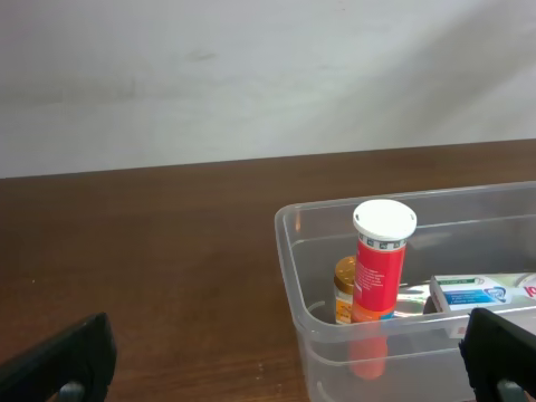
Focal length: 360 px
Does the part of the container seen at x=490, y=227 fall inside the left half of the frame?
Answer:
no
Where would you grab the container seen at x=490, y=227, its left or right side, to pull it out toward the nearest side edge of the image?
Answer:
right
